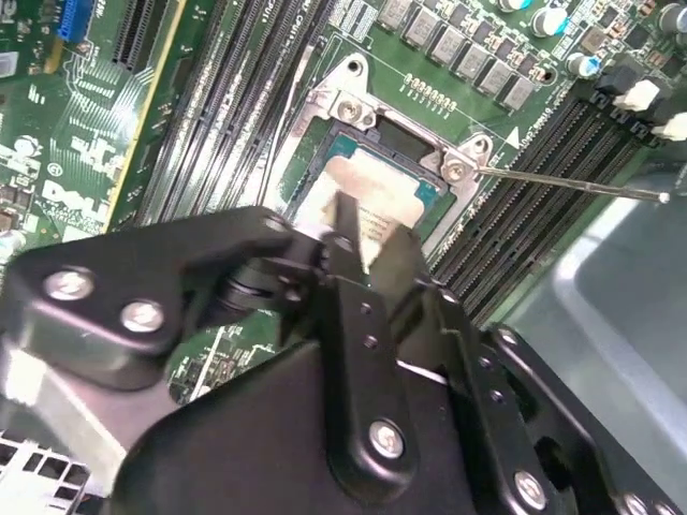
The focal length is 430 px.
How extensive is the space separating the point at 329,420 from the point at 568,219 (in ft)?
0.51

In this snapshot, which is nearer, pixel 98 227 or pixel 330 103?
pixel 330 103

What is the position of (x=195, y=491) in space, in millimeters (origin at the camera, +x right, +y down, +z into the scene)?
(-17, 28, 50)

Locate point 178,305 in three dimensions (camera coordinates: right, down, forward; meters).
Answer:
(-0.027, 0.008, 0.071)

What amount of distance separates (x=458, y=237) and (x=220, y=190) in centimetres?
10.1

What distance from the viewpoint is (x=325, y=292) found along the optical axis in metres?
0.10

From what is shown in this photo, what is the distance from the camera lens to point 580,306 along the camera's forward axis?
174 mm

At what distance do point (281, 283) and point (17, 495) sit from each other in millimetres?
217

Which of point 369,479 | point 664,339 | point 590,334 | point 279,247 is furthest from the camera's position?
point 590,334

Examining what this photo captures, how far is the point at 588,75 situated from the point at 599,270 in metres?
0.08

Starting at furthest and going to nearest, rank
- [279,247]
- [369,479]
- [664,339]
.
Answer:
[664,339], [279,247], [369,479]

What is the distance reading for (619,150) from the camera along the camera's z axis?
0.537 feet

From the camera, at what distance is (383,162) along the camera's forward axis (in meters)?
0.16

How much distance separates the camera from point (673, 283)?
0.474 feet

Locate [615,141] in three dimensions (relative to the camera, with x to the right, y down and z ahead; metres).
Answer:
(0.105, -0.044, 0.162)

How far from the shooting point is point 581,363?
0.526 ft

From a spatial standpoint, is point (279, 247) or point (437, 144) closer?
point (279, 247)

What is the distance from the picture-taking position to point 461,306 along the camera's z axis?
0.391 feet

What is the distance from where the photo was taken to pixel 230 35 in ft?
0.46

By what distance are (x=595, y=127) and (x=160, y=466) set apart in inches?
6.91

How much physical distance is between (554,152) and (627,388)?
89mm

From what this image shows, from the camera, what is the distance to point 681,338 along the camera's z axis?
0.13 meters

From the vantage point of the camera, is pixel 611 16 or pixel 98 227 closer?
pixel 611 16
